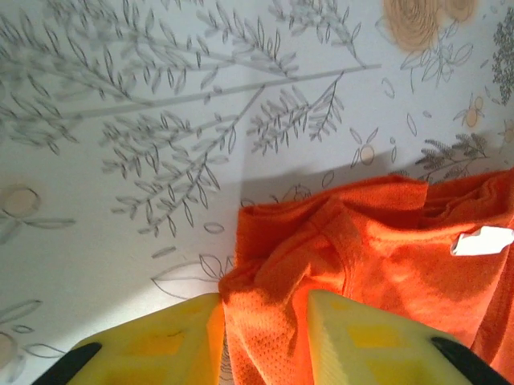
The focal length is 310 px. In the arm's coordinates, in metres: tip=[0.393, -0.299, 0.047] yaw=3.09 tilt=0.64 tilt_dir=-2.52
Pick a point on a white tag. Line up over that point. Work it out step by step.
White tag: pixel (490, 240)
Where the gripper would land: (264, 306)
Error right in the picture ≈ 0.115 m
Error up in the picture ≈ 0.008 m
Picture right, in the arm's axes = (cos(yaw), sin(yaw)) = (cos(3.09), sin(3.09)) = (-0.999, 0.052)
Picture up, in the arm's axes = (-sin(yaw), cos(yaw)) = (-0.052, -0.999)
Move = error right × picture right + error up × picture up = 0.115 × (-0.999, 0.052) + 0.008 × (-0.052, -0.999) = (-0.115, -0.002) m
Goal = tip + move = (0.393, -0.299) + (-0.115, -0.002) = (0.278, -0.301) m
Length of the move = √((-0.115)² + (-0.002)²) = 0.115 m
Lined up before moving (within 0.02 m)? 0.115 ≥ 0.02, so no
